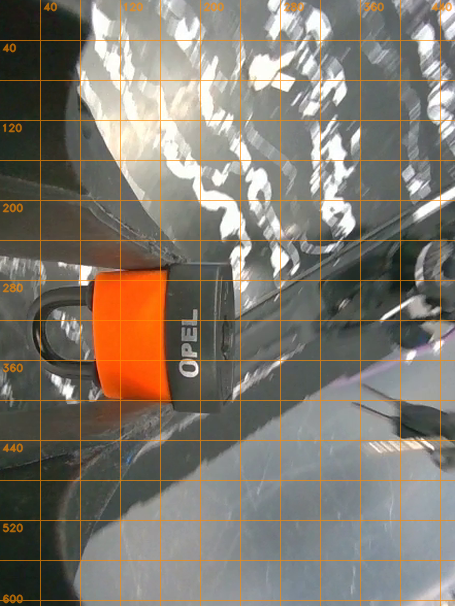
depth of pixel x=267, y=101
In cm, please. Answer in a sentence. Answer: I'd estimate 42.6 cm.
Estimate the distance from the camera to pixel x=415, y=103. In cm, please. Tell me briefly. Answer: 46.5 cm or so.
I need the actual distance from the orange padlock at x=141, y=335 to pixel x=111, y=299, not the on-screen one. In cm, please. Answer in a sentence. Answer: My estimate is 1.5 cm.
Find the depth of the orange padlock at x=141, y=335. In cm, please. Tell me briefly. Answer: Looks like 13.0 cm.
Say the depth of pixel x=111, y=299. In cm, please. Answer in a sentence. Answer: Pixel x=111, y=299 sits about 13.4 cm away.
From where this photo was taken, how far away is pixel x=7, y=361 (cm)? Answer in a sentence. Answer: It's roughly 39.5 cm from the lens.
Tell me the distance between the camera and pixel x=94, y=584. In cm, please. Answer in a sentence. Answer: It's 44.6 cm away.
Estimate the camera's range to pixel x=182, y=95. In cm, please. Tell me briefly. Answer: Around 40.5 cm.
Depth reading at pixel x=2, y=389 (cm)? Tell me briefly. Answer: Roughly 39.7 cm.
